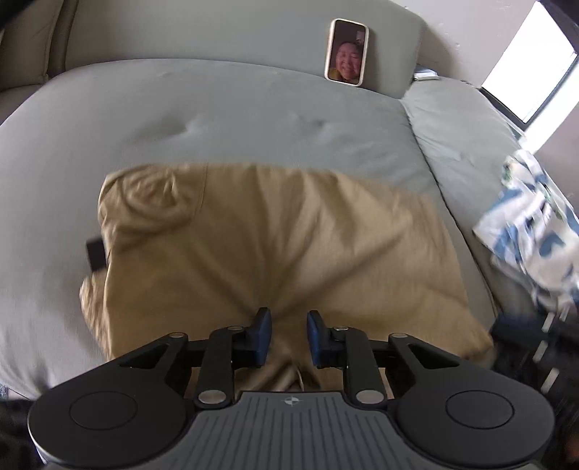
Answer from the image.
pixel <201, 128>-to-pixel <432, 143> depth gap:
12.0 cm
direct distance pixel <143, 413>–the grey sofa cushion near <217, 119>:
36.5 cm
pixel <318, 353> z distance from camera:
9.7 cm
